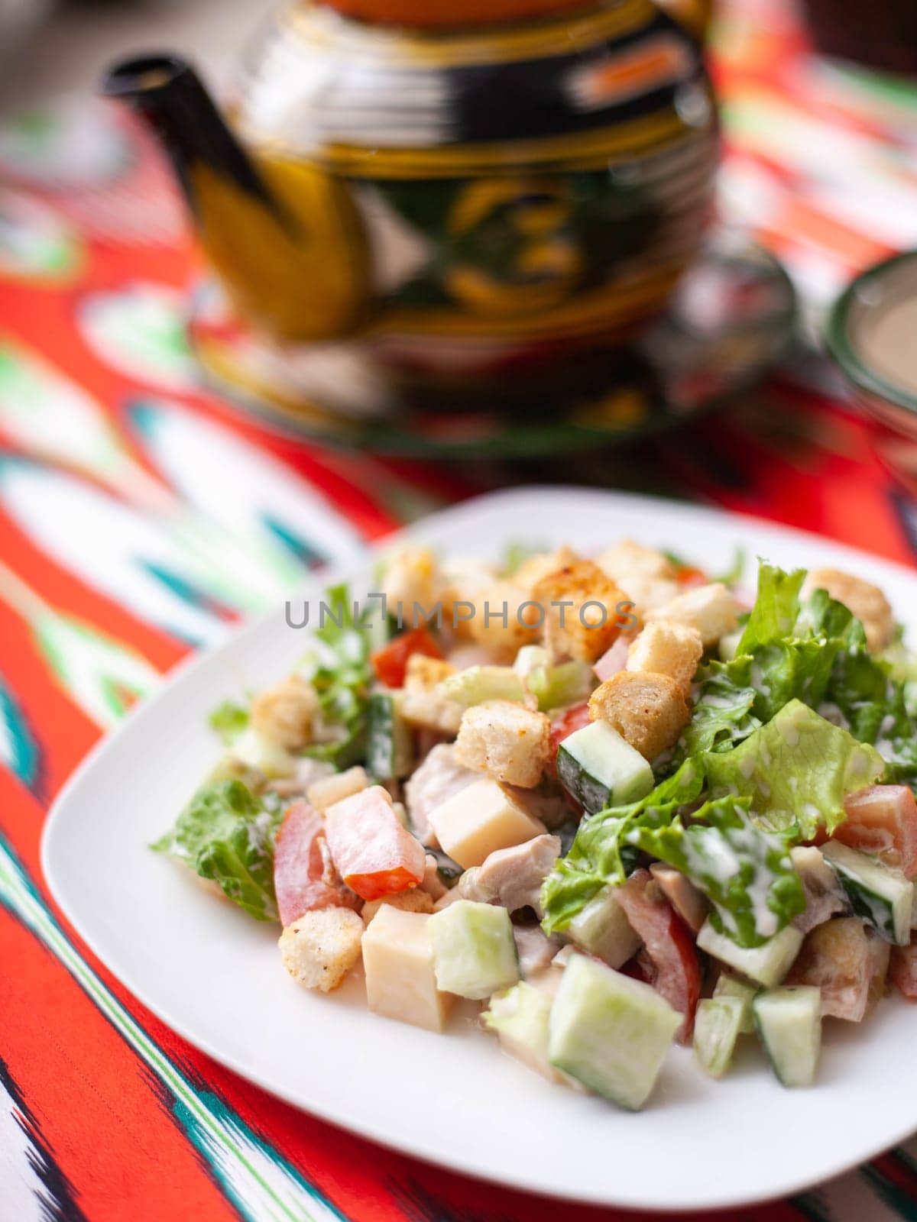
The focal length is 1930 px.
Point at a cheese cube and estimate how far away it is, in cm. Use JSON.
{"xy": [403, 969], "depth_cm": 39.9}
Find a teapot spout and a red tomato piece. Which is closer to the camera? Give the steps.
Teapot spout: at (251, 209), depth ≈ 55.6 cm
Red tomato piece: at (664, 946), depth ≈ 39.7 cm
Compare the depths: 39.7 < 55.6
Answer: red tomato piece
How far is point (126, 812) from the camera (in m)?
0.464
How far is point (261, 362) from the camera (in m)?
0.643
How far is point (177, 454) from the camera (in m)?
0.645
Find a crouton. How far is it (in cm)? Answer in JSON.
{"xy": [581, 610], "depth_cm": 45.1}
